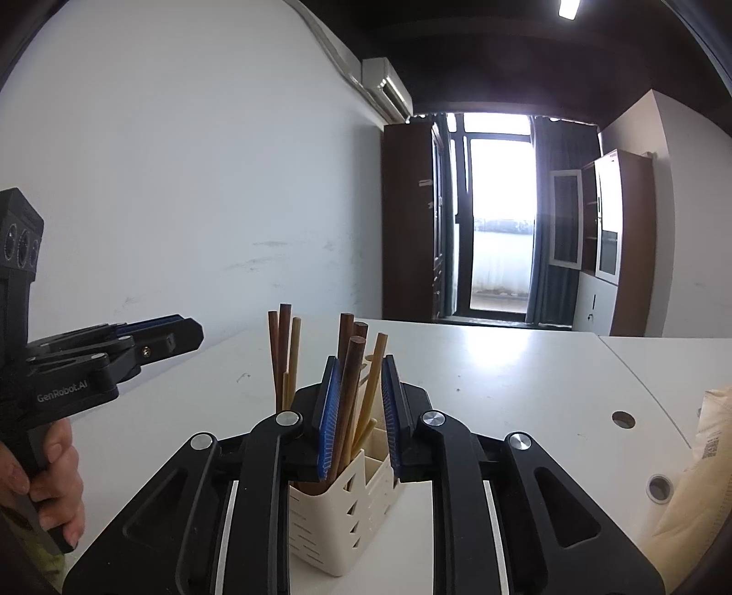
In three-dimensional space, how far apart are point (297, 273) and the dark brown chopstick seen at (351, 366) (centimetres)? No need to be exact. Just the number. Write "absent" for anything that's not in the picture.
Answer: 109
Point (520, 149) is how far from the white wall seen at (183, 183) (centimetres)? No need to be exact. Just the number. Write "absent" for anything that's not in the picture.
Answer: 292
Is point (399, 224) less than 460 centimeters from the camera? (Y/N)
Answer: Y
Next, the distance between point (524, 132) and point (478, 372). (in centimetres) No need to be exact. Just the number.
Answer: 284
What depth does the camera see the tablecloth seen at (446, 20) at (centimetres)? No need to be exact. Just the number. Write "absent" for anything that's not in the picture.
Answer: absent
